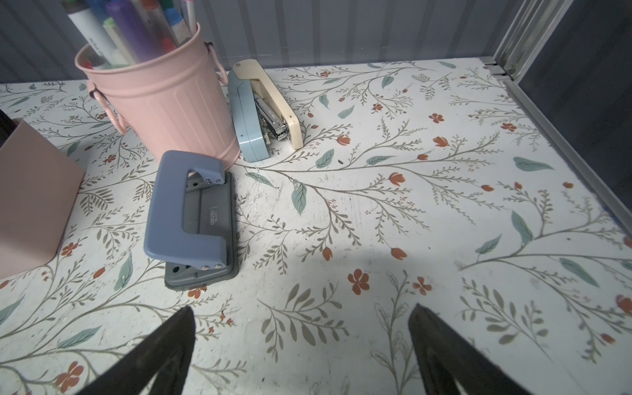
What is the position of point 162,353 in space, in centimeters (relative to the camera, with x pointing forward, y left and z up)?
(7.4, 4.8, -5.0)

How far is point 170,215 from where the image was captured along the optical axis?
0.159 metres

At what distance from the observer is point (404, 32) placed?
365mm

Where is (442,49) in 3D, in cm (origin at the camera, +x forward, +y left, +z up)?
(37.9, -23.4, 23.1)

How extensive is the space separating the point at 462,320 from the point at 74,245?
1.099ft

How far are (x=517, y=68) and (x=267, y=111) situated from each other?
40.9cm

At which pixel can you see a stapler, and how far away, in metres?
(263, 110), 0.256 metres

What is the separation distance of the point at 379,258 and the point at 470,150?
0.544ft

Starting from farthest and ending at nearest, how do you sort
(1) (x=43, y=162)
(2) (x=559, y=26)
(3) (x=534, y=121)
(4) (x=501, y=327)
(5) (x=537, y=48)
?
(5) (x=537, y=48)
(2) (x=559, y=26)
(3) (x=534, y=121)
(1) (x=43, y=162)
(4) (x=501, y=327)

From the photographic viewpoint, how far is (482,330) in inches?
5.88

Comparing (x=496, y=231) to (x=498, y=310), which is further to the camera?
(x=496, y=231)

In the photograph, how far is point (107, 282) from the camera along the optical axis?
0.612 ft

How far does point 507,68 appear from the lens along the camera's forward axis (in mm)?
364

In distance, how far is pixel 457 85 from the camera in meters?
0.321

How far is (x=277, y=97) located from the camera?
0.246 meters

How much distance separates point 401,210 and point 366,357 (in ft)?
0.383

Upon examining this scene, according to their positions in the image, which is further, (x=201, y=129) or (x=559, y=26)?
(x=559, y=26)

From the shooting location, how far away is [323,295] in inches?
6.67

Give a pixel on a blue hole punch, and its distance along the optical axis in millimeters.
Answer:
[191, 219], 203 millimeters
